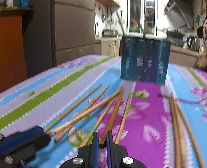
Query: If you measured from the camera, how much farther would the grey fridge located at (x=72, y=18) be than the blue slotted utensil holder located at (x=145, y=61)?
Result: Approx. 20.9 in
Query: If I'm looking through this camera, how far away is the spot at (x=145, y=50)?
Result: Approx. 14.0 in
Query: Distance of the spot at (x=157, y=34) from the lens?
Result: Approx. 121.9 in
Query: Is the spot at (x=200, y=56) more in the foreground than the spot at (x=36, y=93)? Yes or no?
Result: No
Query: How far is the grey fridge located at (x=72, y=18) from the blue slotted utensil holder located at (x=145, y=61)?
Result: Approx. 30.3 in
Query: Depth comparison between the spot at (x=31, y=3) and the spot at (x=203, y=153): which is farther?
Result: The spot at (x=31, y=3)
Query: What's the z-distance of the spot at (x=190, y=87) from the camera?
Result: Approx. 14.5 in
